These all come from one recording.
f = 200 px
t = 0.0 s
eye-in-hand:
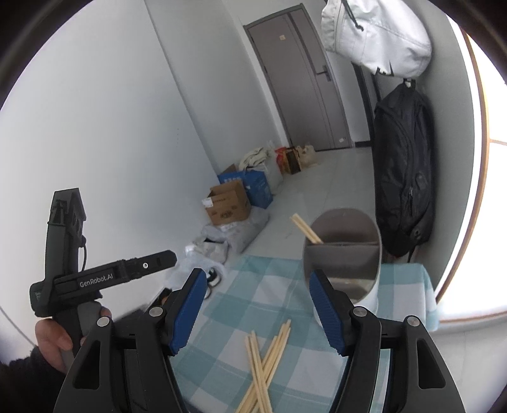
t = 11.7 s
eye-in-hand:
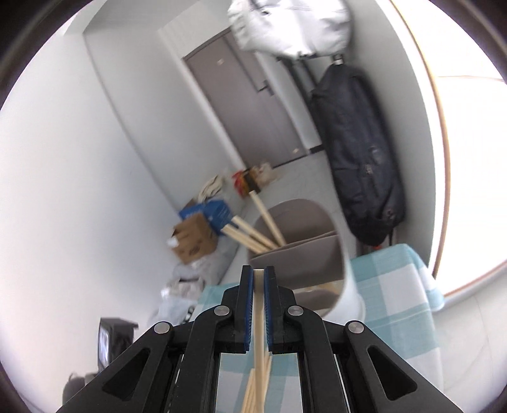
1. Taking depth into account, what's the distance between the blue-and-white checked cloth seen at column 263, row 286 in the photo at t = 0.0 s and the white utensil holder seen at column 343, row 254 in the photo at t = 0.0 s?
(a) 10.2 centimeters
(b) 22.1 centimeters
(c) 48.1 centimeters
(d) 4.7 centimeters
b
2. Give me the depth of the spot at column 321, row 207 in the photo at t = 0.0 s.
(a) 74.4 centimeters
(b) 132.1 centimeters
b
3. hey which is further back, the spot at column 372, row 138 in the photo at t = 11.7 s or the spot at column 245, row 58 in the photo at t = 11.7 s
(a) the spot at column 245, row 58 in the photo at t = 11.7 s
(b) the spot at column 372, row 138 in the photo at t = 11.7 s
a
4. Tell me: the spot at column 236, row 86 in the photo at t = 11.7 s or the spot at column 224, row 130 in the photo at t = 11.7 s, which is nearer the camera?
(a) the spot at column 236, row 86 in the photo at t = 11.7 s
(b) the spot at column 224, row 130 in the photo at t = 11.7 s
a
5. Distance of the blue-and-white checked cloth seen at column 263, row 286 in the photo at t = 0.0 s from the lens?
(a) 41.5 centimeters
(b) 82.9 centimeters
a
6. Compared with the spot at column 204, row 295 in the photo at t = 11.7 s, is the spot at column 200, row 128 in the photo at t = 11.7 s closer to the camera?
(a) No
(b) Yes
a
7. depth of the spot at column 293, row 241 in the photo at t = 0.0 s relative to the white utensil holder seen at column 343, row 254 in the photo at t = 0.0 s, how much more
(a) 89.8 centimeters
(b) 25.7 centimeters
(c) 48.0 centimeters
a
